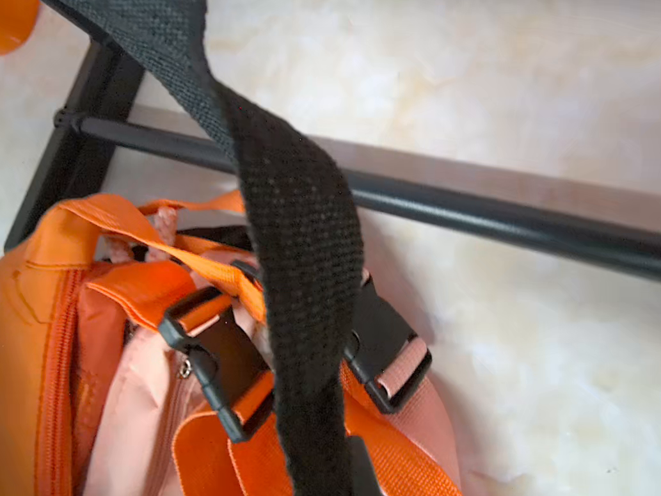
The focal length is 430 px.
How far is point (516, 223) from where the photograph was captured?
7.90 inches

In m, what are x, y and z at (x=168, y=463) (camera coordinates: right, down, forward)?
(-0.085, 0.105, 0.235)

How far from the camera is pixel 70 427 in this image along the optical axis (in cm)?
22.1

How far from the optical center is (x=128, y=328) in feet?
0.776

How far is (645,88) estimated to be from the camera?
21.3 centimetres

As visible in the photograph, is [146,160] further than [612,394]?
Yes

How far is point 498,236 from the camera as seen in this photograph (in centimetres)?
20.6

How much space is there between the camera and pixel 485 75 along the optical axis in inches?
9.82

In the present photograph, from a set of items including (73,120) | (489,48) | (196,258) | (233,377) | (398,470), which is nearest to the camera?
(398,470)

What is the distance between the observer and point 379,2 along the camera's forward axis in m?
0.291

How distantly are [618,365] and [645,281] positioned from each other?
0.125ft

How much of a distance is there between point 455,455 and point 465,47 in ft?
0.704

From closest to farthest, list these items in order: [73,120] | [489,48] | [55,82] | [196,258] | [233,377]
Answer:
[233,377] < [196,258] < [489,48] < [73,120] < [55,82]

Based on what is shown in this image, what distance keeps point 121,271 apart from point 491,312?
0.190m

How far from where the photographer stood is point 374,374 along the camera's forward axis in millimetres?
196

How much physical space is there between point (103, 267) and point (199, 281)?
0.049m

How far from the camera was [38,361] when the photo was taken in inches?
8.55

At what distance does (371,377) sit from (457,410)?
5.8 cm

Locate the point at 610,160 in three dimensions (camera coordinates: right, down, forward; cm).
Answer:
(14.3, -4.2, 21.4)

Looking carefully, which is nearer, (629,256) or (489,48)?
(629,256)

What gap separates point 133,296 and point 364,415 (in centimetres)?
11.9

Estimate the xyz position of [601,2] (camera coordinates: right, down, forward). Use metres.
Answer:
(0.151, -0.128, 0.230)
